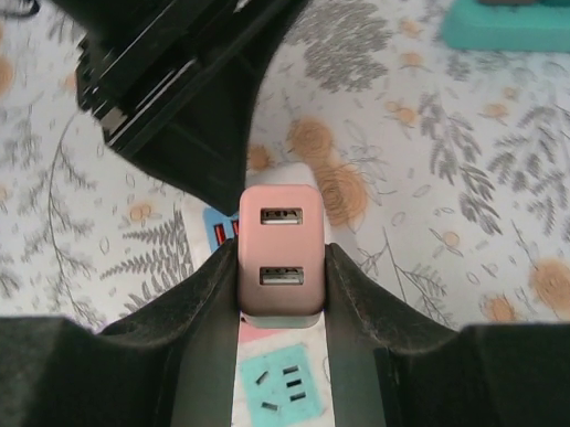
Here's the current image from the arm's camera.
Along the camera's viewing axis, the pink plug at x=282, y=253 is 12.7 cm out.
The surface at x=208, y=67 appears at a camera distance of 16.4 cm.
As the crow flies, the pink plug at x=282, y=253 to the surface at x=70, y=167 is 22.2 cm.
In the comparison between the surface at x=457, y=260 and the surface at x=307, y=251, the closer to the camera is the surface at x=307, y=251.
